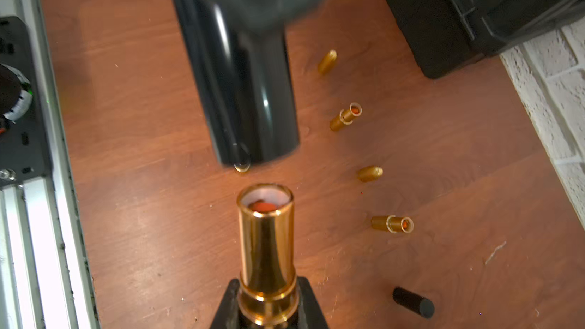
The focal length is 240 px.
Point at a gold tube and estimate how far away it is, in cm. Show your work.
Location: (263, 301)
Opposite edges: (241, 257), (292, 257)
Span in pixels = 292 - 241 = 51 px
True span: about 1.5 cm
Distance from the camera = focal length * true span / span in pixels = 240 * 1.5 / 51 = 7.1 cm
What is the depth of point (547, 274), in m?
0.36
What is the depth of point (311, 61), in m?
0.36
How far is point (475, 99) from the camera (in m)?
0.41
